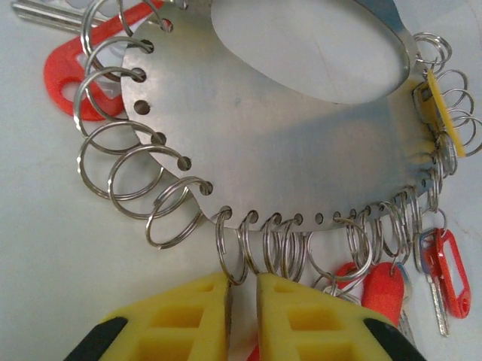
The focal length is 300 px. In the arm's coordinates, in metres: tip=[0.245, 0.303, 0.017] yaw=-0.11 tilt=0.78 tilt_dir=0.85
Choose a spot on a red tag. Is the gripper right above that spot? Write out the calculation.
Red tag: at (384, 289)
Where the gripper would land: (240, 284)
Error right in the picture ≈ 0.066 m
Error up in the picture ≈ -0.007 m
Picture right, in the arm's axes = (cos(yaw), sin(yaw)) = (cos(-0.11), sin(-0.11)) = (0.994, -0.110)
Picture up, in the arm's axes = (-sin(yaw), cos(yaw)) = (0.110, 0.994)
Move = error right * picture right + error up * picture up = 0.066 * (0.994, -0.110) + (-0.007) * (0.110, 0.994) = (0.065, -0.014) m
Goal = tip + move = (0.245, 0.303) + (0.065, -0.014) = (0.310, 0.289) m
Distance to move = sqrt(0.065^2 + (-0.014)^2) = 0.066 m
Lined up (within 0.02 m)? 0.066 >= 0.02, so no
